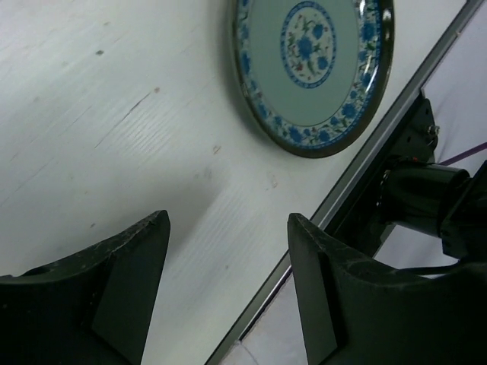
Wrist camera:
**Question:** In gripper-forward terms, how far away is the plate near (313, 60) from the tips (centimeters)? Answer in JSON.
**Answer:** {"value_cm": 11}

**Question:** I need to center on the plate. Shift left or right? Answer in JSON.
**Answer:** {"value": "right"}

